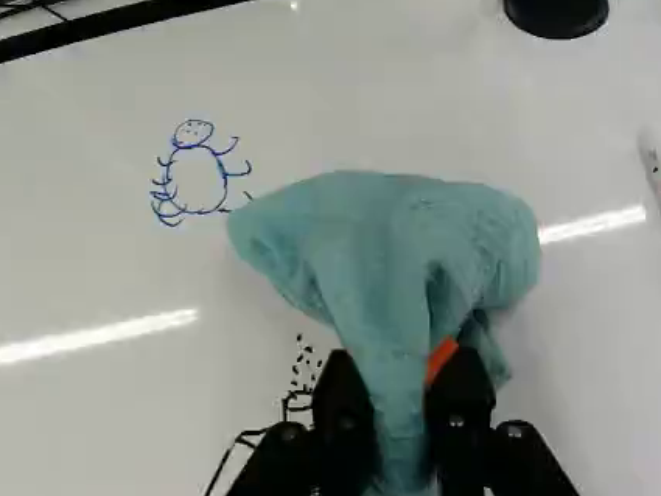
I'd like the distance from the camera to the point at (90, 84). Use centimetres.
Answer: 37.1 cm.
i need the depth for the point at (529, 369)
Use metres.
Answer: 0.190 m.
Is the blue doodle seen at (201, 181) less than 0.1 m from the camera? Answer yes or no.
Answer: No.
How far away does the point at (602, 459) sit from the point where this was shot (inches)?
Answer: 6.4 in.
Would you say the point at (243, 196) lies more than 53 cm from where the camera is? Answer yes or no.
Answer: No.
